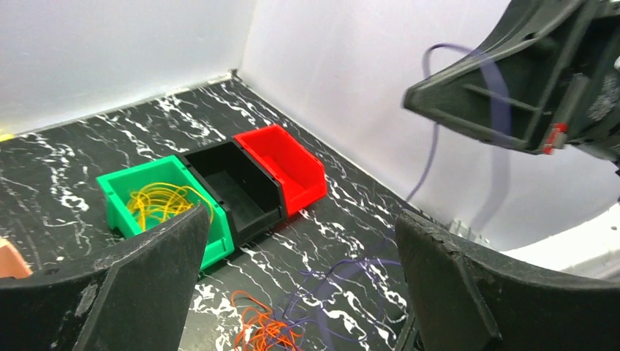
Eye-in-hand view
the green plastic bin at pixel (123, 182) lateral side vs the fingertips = Left.
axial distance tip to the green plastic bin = 8.2 in.
